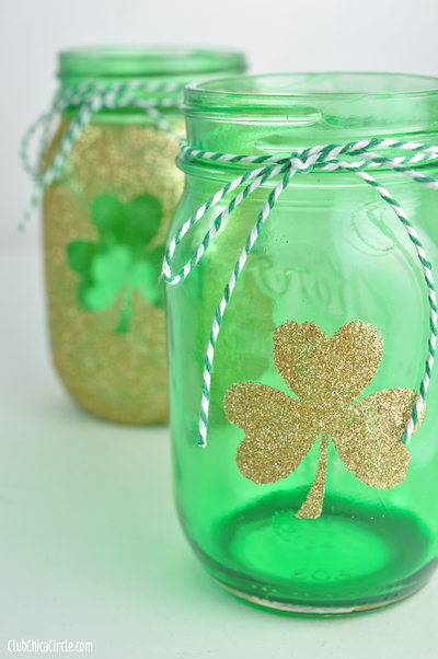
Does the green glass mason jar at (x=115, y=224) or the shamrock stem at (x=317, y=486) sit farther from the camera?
As for the green glass mason jar at (x=115, y=224) and the shamrock stem at (x=317, y=486), the farther away is the green glass mason jar.

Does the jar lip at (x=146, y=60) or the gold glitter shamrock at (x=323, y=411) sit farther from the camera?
As for the jar lip at (x=146, y=60) and the gold glitter shamrock at (x=323, y=411), the farther away is the jar lip.

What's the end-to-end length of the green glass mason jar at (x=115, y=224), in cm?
The real-world length of the green glass mason jar at (x=115, y=224) comes to approximately 13.2 cm.

